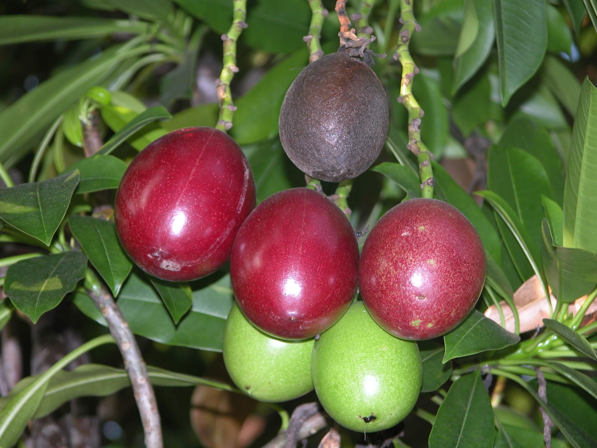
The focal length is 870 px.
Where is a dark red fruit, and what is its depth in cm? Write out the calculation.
Pixel: (184, 204)
Opposite edges: (149, 273), (221, 131)
Size in the image = √((221 − 149)² + (273 − 131)²) = 159 px
Physical size ≈ 8.7 cm
Distance = focal length × physical size / size in the image = 870 × 8.7 / 159 = 47.6 cm
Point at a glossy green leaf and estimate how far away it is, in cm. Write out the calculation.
Pixel: (160, 319)
Opposite edges: (74, 303), (226, 316)
Size in the image = √((226 − 74)² + (316 − 303)²) = 153 px
Physical size ≈ 10.4 cm
Distance = focal length × physical size / size in the image = 870 × 10.4 / 153 = 59.1 cm
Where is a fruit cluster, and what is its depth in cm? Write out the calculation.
Pixel: (306, 253)
Opposite edges: (175, 131), (419, 361)
Size in the image = √((419 − 175)² + (361 − 131)²) = 335 px
Physical size ≈ 18.2 cm
Distance = focal length × physical size / size in the image = 870 × 18.2 / 335 = 47.3 cm
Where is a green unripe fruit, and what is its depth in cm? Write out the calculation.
Pixel: (365, 373)
Opposite edges: (338, 321), (392, 426)
Size in the image = √((392 − 338)² + (426 − 321)²) = 118 px
Physical size ≈ 6.4 cm
Distance = focal length × physical size / size in the image = 870 × 6.4 / 118 = 47.2 cm
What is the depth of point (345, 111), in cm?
46.8
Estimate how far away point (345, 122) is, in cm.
46.7
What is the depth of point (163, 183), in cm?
46.8
